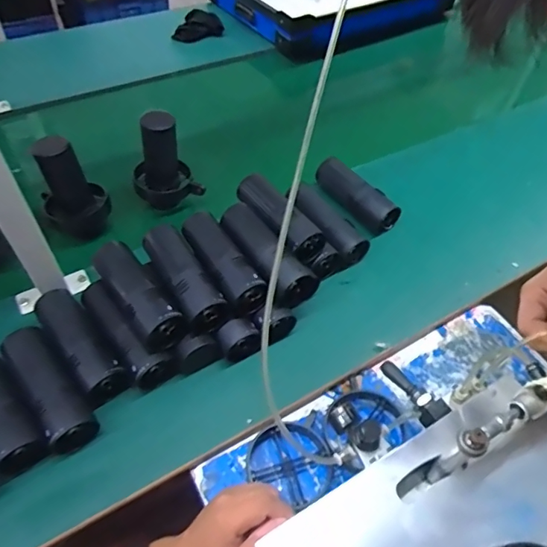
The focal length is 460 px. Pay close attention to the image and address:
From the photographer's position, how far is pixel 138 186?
2.517 feet

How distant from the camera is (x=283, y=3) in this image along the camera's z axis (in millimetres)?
1374

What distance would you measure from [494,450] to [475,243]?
1.443 ft

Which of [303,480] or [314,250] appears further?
[314,250]

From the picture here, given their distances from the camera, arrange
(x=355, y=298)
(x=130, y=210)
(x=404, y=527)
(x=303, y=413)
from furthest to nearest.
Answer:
1. (x=130, y=210)
2. (x=355, y=298)
3. (x=303, y=413)
4. (x=404, y=527)

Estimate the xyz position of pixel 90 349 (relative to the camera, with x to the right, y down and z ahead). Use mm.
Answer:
(-228, 95, 580)

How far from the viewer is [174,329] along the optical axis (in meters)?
0.575

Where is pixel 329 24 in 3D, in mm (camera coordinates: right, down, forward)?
(142, -629, 1172)

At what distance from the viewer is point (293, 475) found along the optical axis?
1.829 ft

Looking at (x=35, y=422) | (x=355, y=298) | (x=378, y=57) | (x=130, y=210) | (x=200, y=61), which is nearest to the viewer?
(x=35, y=422)

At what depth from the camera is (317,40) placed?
1.181 m

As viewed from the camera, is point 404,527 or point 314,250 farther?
point 314,250

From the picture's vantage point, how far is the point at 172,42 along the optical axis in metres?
1.259

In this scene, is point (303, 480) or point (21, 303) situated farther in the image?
point (21, 303)

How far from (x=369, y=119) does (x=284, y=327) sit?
76.8 cm

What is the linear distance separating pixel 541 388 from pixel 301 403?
299mm

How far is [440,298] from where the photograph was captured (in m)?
0.712

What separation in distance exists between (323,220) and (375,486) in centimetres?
41.6

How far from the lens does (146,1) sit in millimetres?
2383

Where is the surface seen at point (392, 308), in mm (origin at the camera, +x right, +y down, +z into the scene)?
(177, 53, 691)

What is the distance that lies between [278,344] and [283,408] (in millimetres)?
92

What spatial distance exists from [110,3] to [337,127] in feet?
5.588

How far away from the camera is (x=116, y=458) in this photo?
563 mm
